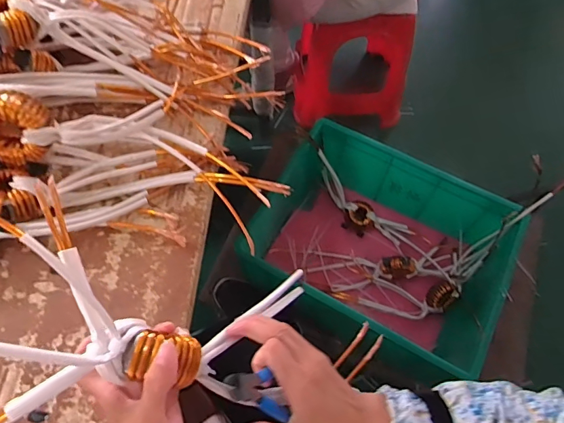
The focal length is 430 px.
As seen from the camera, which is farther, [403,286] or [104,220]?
[403,286]

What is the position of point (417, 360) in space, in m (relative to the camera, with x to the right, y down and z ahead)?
(0.256, 0.281, 0.805)

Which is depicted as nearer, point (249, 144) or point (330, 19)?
point (330, 19)

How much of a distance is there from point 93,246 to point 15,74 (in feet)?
0.759

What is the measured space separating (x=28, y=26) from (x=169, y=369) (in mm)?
429

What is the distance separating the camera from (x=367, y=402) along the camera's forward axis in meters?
0.387

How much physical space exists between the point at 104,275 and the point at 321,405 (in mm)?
286

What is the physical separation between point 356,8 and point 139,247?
0.845 metres

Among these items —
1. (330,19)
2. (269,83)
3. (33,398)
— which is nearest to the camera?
(33,398)

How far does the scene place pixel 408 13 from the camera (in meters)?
1.085

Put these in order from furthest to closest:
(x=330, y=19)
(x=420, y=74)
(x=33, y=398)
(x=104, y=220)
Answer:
(x=420, y=74) → (x=330, y=19) → (x=104, y=220) → (x=33, y=398)

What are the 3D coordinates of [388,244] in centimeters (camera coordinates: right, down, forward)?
(26.5, 8.2, 105.9)

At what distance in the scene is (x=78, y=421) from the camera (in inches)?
16.54

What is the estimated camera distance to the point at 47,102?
22.67 inches

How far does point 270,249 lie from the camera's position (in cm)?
106.7

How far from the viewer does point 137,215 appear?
1.718 feet

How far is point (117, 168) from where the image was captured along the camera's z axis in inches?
21.04

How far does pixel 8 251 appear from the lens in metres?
0.504

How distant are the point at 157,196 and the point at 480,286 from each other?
0.682 meters

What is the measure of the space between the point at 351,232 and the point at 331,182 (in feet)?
0.468

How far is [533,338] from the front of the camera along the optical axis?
1404 mm

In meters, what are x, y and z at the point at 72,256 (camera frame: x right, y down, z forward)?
(-0.158, 0.034, 0.322)

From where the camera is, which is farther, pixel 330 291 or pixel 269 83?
pixel 269 83
